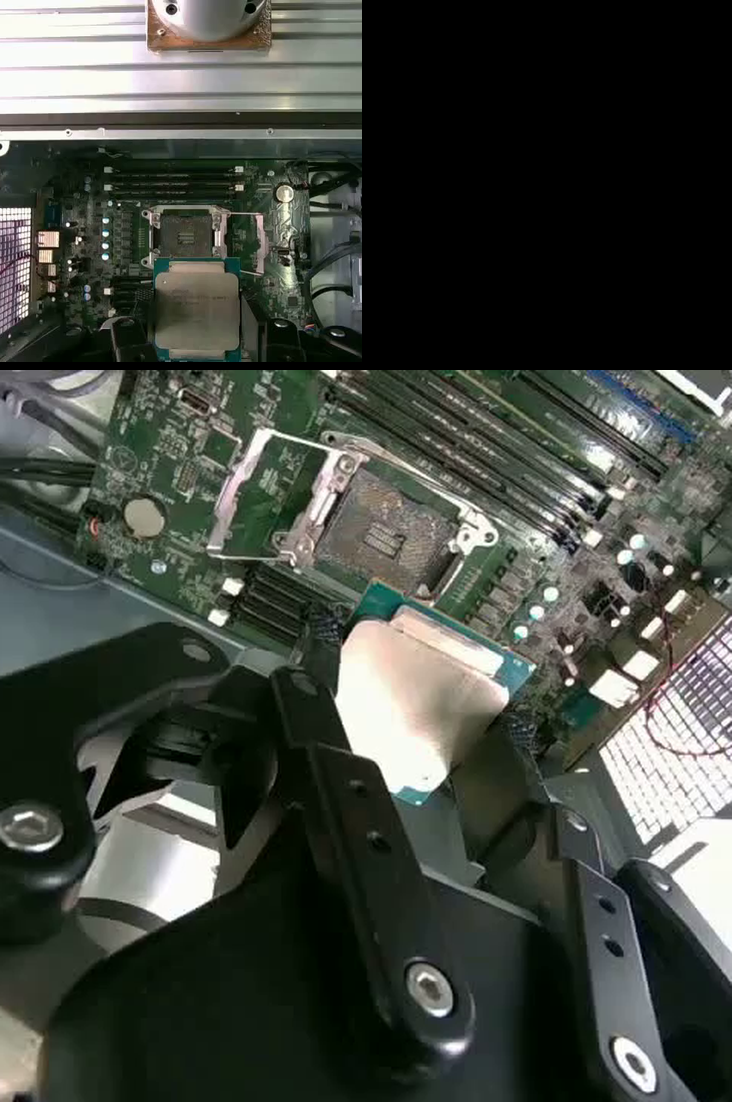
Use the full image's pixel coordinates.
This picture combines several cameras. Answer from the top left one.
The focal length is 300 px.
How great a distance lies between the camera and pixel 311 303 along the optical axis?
1.086ft

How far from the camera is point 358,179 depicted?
355mm

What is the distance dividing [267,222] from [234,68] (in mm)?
197

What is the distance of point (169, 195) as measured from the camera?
34.7cm

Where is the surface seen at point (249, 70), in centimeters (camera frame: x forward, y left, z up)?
(38.0, -8.7, 14.0)

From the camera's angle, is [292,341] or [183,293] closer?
[292,341]

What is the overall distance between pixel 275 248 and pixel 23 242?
0.270 metres

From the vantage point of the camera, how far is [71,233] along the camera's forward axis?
0.346m

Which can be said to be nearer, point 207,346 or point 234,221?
point 207,346

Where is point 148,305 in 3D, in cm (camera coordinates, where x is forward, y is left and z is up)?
(13.8, 1.5, -5.8)

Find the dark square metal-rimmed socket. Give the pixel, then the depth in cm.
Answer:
[183,239], 34.2 cm

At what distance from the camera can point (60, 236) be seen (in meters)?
0.323

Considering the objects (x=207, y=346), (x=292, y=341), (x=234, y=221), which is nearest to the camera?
(x=292, y=341)

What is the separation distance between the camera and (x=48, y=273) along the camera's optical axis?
32.9 centimetres

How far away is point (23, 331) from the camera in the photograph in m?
0.289

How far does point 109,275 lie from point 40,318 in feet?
0.271

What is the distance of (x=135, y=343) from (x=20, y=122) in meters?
0.177

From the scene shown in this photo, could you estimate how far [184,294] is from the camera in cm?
15.5
